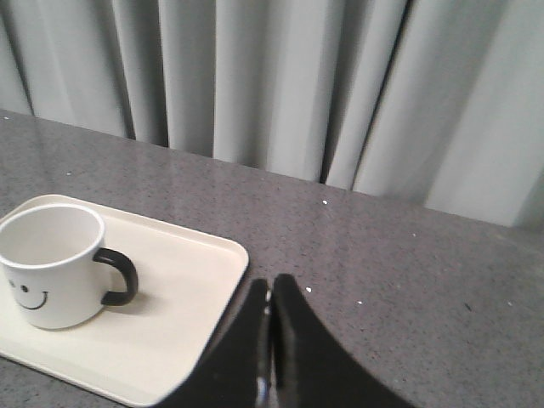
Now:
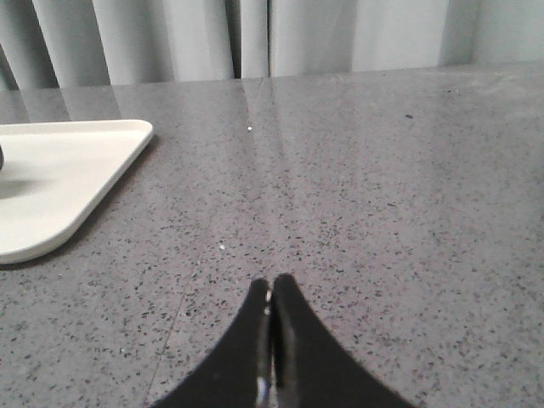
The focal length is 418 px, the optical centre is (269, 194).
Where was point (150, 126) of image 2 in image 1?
[246, 253]
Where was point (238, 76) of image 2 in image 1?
[323, 181]
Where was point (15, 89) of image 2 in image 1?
[132, 138]
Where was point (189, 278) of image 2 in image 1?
out of view
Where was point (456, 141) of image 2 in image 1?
[500, 361]
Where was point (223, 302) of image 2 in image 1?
out of view
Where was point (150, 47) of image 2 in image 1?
[254, 133]
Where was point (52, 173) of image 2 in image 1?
[164, 291]
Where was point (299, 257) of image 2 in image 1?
out of view
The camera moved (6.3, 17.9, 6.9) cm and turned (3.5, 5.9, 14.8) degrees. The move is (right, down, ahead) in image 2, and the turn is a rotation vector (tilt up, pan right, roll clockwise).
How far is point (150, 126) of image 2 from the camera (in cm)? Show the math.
In image 1: (246, 253)
Lens distortion: small
With the camera's turn undone = (246, 253) rotated by (-3.5, -5.9, -14.8) degrees = (222, 289)
Disparity in y = 289 - 126 = 163 px
Pixels from centre = 289 - 194 = 95 px
Depth = (focal length · move down - pixels from centre · move ahead) / disparity = (418 · 17.9 - 95 · 6.9) / 163 = (7482.2 - 655.5) / 163 = 6826.7 / 163 = 41.9 cm
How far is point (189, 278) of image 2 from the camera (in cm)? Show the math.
In image 1: out of view, so can't triangulate
Estimated depth ≈ 23.3 cm
